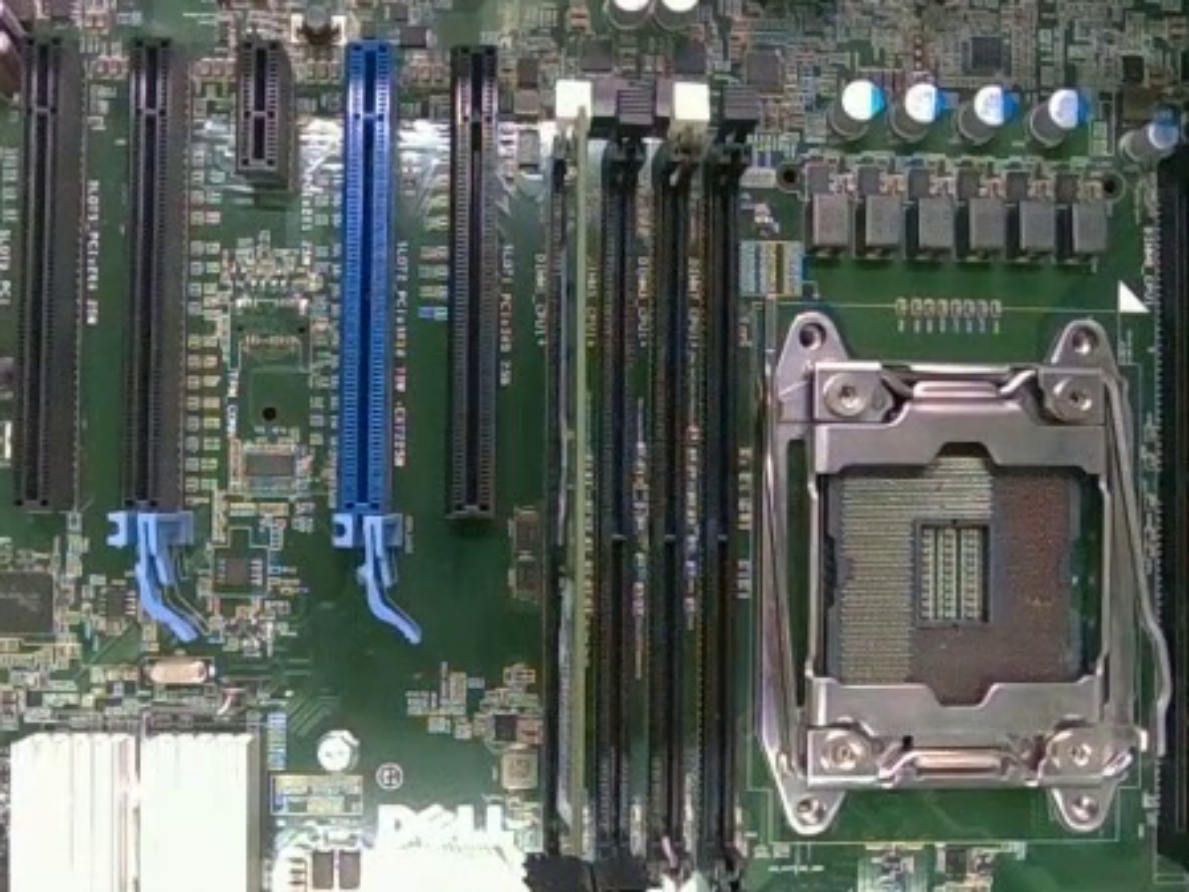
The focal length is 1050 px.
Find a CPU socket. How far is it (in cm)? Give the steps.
Position in the image: (957, 604)
Edge pixels: (963, 366), (963, 787)
Apparent size = 787 - 366 = 421 px
True size ≈ 8.3 cm
Distance = focal length * true size / apparent size = 1050 * 8.3 / 421 = 20.7 cm
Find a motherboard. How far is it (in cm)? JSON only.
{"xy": [697, 371], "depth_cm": 20.8}
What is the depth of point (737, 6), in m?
0.211
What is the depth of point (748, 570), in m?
0.207
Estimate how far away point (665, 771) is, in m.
0.205
